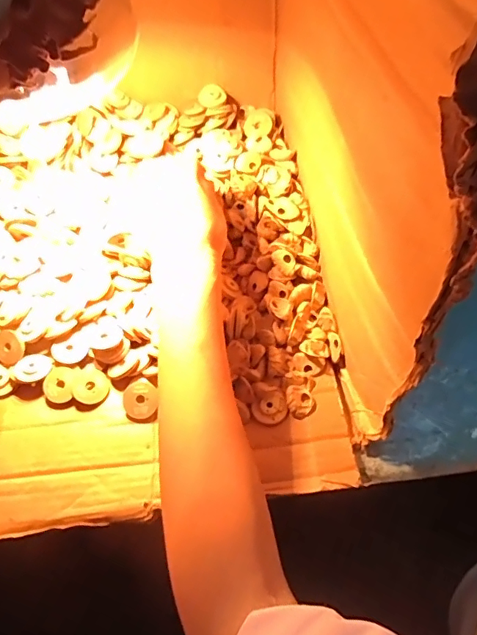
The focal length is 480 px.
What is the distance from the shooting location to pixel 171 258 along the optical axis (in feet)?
1.384

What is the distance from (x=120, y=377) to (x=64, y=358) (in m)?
0.047

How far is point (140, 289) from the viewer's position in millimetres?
421

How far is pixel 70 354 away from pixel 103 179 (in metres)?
0.190

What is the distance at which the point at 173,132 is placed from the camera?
0.489 meters

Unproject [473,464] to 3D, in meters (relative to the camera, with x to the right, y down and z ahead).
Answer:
(0.169, 0.106, 0.348)

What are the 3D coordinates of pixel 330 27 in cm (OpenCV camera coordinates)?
(5.4, -17.2, 28.7)

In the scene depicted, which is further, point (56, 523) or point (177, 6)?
point (177, 6)

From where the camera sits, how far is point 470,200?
168 mm

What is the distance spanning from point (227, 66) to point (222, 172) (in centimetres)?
11.6

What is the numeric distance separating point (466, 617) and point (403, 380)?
0.889 feet

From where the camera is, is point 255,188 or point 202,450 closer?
point 202,450

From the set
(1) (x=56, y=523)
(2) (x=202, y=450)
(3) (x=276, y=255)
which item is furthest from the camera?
(3) (x=276, y=255)

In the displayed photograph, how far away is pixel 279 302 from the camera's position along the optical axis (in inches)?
15.61

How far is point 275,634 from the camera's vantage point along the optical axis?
0.197 metres

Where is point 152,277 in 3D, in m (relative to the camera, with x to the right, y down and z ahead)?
(-0.075, -0.035, 0.421)

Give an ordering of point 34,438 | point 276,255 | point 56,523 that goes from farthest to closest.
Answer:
point 276,255 > point 34,438 > point 56,523

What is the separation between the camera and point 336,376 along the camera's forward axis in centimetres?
38.0

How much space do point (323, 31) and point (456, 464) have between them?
30.6cm

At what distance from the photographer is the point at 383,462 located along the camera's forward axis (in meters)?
0.349

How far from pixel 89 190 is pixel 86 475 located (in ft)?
0.894

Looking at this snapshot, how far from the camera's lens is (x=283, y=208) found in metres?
0.415

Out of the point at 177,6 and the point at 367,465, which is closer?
the point at 367,465
